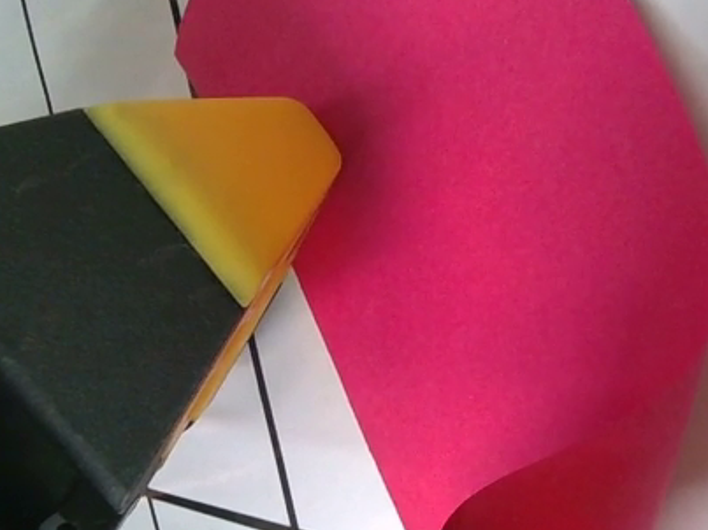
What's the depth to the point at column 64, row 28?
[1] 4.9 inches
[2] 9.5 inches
2
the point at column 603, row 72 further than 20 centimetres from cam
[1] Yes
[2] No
2
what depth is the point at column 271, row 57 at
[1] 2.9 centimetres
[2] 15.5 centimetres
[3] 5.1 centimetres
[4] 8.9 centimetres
2
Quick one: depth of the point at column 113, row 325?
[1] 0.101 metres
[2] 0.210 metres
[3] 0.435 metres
1
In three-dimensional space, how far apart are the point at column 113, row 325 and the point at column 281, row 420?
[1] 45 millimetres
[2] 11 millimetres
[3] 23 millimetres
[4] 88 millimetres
4
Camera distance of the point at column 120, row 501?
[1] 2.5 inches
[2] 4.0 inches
2
